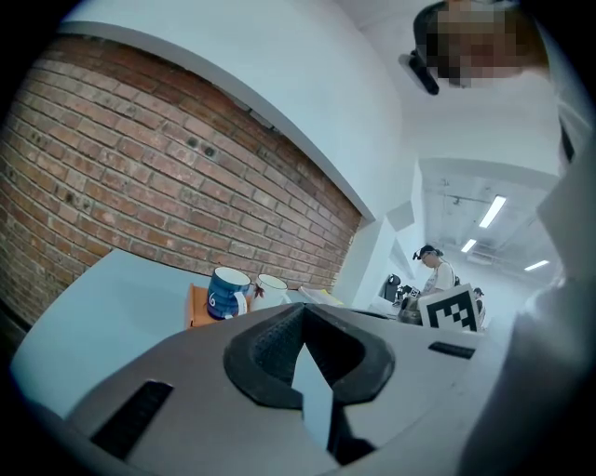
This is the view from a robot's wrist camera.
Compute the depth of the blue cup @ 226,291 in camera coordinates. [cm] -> 21.5
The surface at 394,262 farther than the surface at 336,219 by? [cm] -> 120.1
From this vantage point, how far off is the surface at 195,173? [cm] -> 39.3
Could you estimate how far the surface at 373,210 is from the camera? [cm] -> 90.9
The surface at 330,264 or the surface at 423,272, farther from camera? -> surface at 423,272
